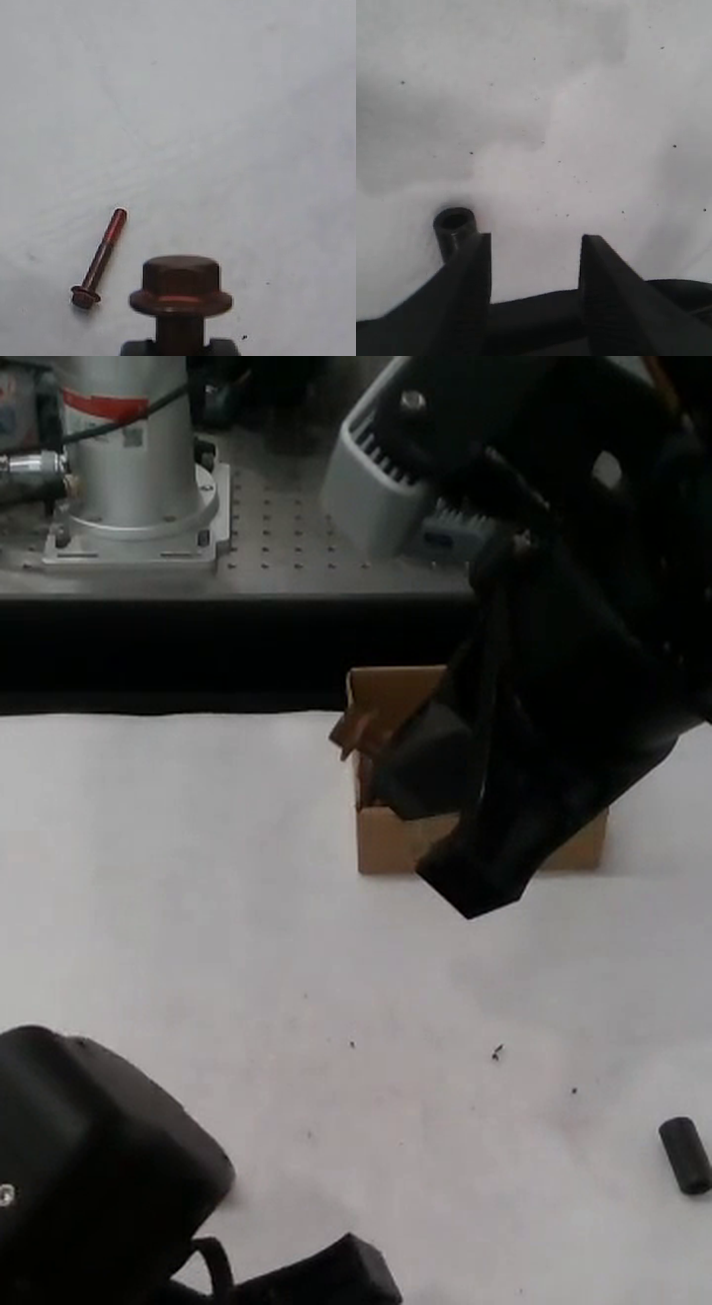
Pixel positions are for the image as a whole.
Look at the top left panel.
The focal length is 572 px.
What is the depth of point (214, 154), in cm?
43.6
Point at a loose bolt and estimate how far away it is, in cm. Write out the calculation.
Location: (101, 257)
Opposite edges: (80, 308), (112, 213)
Span in pixels = √((112 - 80)² + (308 - 213)²) = 100 px
Physical span ≈ 7.1 cm
Depth = focal length · physical span / span in pixels = 572 · 7.1 / 100 = 40.6 cm
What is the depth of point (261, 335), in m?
0.391
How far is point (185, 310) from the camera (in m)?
0.097
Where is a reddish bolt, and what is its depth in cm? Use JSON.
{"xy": [180, 289], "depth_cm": 9.9}
